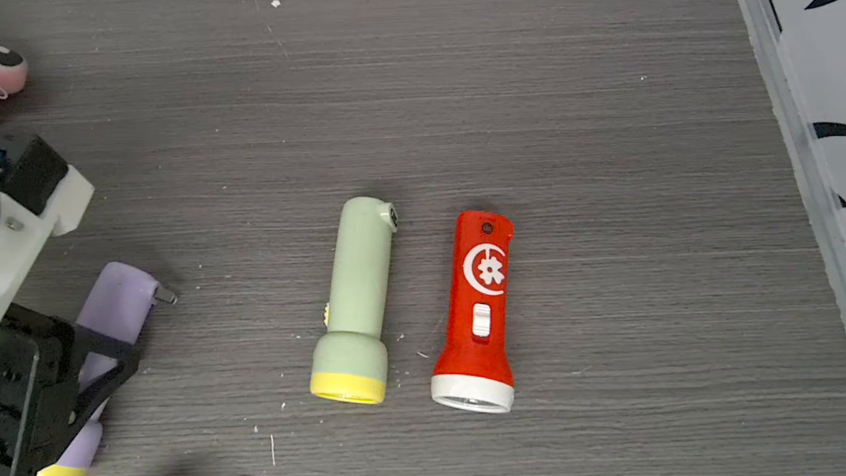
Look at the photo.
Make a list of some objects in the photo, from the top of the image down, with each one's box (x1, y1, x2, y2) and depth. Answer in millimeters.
light green flashlight: [310, 197, 397, 405], 289 mm
red flashlight: [431, 211, 514, 413], 281 mm

